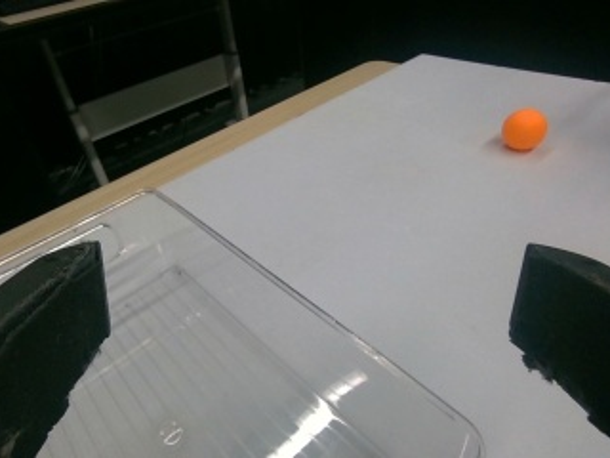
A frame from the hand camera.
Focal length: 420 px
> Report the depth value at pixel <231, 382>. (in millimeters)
256 mm.
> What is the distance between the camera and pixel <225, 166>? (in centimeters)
46.7 cm.
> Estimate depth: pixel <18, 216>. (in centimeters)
128.3 cm.
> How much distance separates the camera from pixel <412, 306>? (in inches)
11.7 in.
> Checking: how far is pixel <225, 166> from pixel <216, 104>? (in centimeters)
197.6 cm.
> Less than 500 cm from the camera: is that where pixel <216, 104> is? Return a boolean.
True
